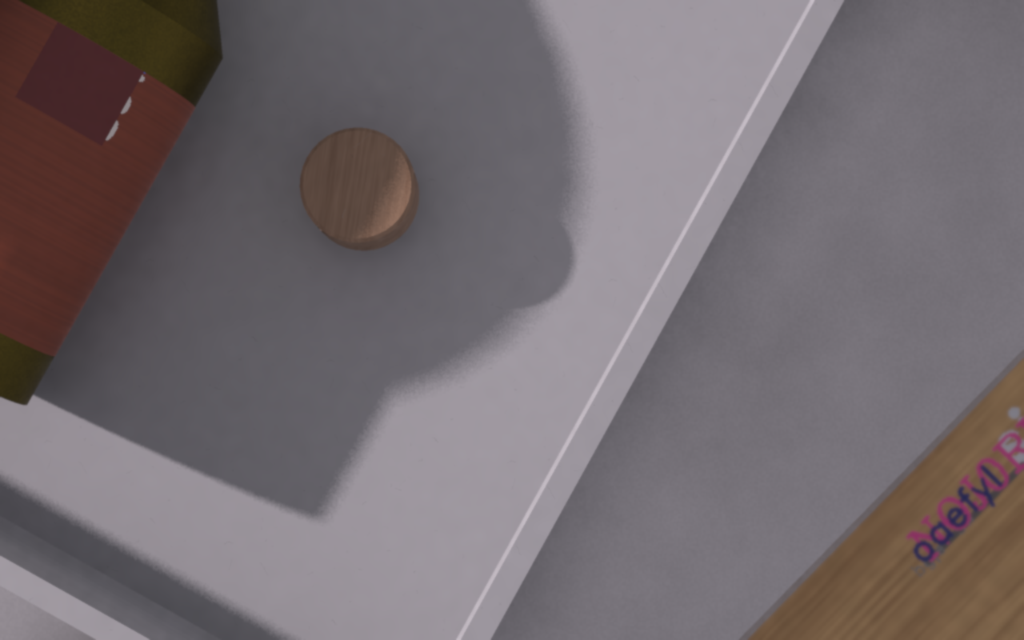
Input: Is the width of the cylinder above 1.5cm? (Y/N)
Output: Y
